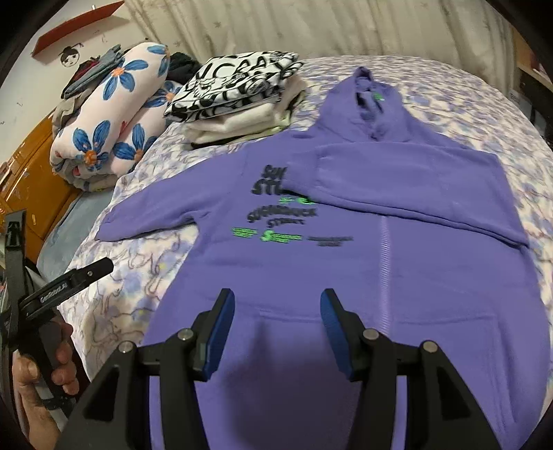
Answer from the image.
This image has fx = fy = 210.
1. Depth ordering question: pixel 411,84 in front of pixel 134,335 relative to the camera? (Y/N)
N
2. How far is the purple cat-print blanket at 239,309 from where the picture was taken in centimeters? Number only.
Can't see any purple cat-print blanket
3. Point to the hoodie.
346,277
